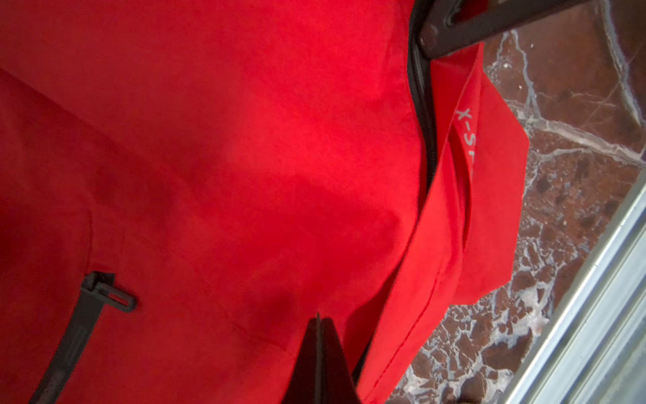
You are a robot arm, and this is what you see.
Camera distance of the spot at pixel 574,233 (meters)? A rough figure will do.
0.16 m
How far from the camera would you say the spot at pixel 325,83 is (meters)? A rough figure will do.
0.12 m
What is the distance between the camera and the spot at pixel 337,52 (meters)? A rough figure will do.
0.11 m
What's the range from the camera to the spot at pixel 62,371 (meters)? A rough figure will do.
0.12 m
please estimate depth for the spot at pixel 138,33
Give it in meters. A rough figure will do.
0.10 m
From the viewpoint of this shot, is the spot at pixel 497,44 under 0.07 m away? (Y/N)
N
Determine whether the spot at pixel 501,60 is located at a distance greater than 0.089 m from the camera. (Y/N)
Y
